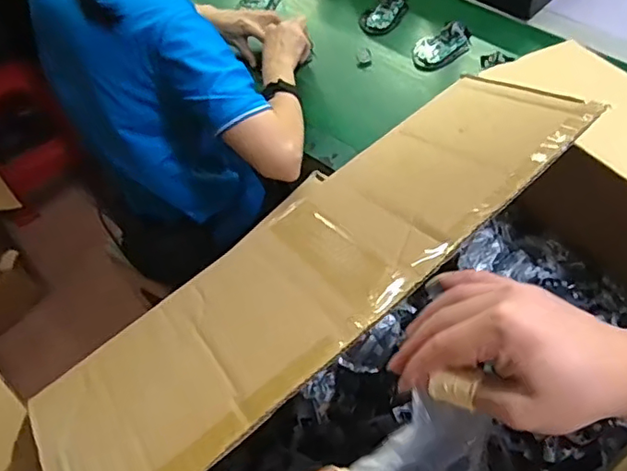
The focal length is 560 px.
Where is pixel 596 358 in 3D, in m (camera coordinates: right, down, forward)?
(0.154, 0.068, 0.286)

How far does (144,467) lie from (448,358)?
207 millimetres

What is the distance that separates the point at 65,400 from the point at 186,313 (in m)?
0.104

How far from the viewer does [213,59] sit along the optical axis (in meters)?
0.735

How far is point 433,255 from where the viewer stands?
40.5cm

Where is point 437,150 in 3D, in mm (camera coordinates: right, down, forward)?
(113, -77, 494)

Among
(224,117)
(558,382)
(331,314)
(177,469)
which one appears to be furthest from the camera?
(224,117)

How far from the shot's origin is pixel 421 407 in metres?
0.337

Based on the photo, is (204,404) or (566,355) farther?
(204,404)

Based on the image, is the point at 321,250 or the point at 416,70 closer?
the point at 321,250

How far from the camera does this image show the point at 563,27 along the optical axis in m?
0.938

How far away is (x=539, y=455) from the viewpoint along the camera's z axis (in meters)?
0.518

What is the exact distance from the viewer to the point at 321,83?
0.969 metres

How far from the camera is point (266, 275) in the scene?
0.465 m

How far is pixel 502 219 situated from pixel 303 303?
31.3 centimetres

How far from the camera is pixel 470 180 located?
44.6 cm

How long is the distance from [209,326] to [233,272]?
5.4 centimetres

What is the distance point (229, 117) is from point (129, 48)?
6.02 inches

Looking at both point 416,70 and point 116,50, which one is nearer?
point 116,50

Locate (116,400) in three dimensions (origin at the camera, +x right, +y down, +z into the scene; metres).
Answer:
(-0.139, 0.120, 0.434)

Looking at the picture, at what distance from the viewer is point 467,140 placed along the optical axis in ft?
1.584

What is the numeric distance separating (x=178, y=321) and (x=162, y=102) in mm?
425

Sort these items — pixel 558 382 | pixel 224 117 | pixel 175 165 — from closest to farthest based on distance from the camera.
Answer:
pixel 558 382 → pixel 224 117 → pixel 175 165
